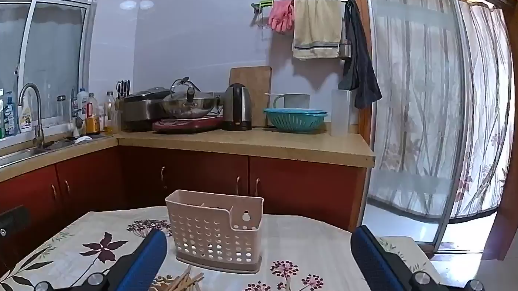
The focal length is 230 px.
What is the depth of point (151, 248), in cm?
8.9
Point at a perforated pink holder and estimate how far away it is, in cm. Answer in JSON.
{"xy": [215, 229], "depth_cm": 39.4}
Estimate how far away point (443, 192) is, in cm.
112.1
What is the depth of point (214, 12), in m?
1.21
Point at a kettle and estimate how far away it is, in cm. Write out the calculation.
Location: (237, 99)
Edges: (223, 106), (251, 106)
Size in pixels = 251 − 223 = 28 px
Actual size ≈ 13.5 cm
Depth = focal length × actual size ÷ size in pixels = 230 × 13.5 ÷ 28 = 110.9 cm
